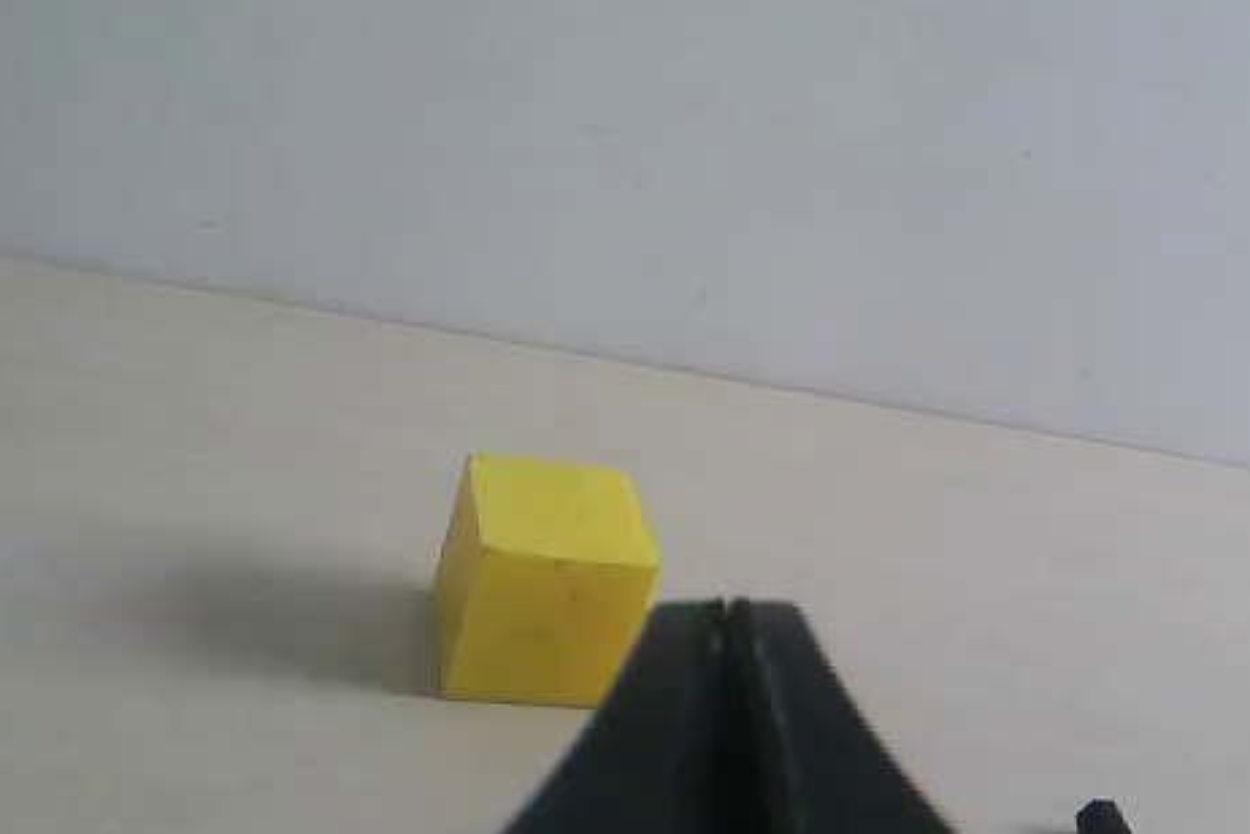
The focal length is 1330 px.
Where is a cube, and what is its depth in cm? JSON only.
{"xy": [545, 578], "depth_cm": 43.2}
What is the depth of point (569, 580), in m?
0.434
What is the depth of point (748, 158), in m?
0.688
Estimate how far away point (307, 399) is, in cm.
59.5
